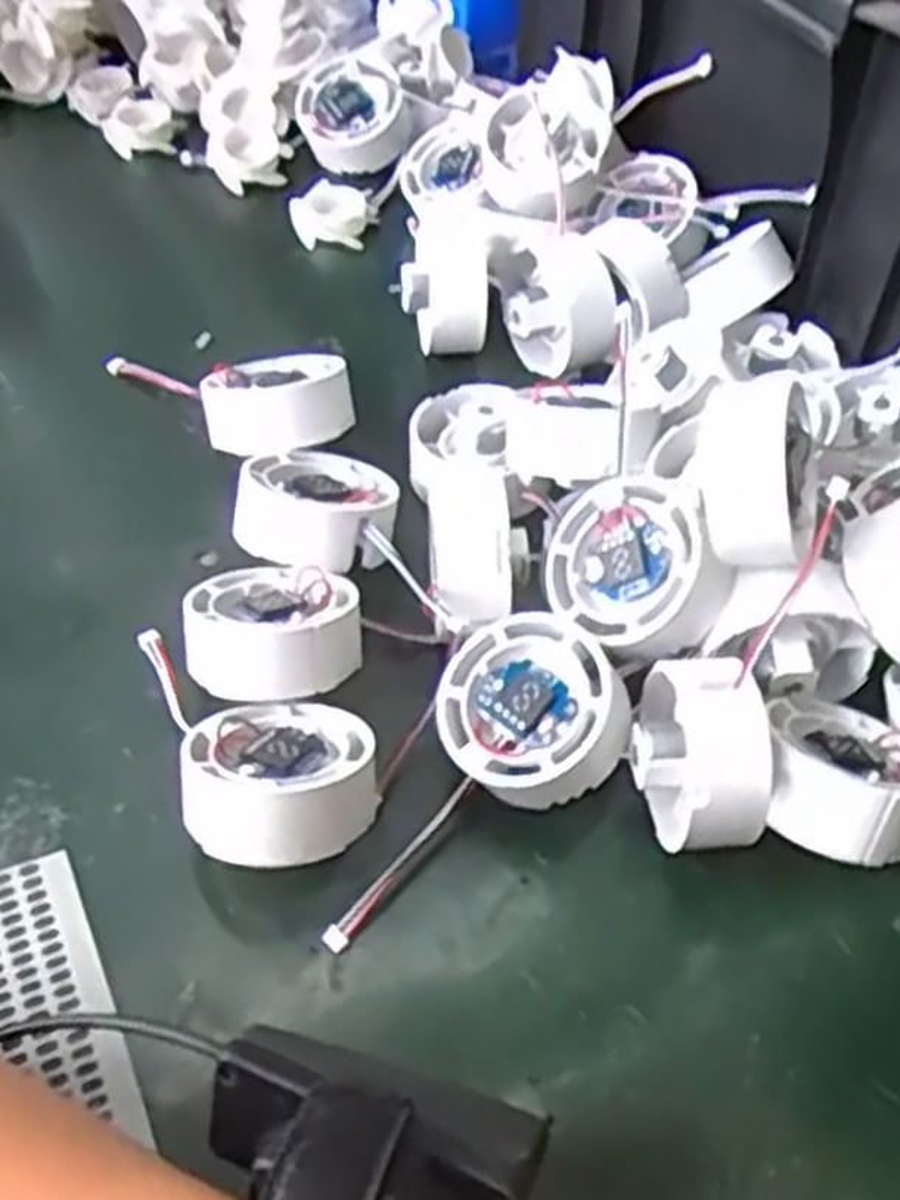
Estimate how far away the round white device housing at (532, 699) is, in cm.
35.7
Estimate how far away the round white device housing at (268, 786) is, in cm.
33.5
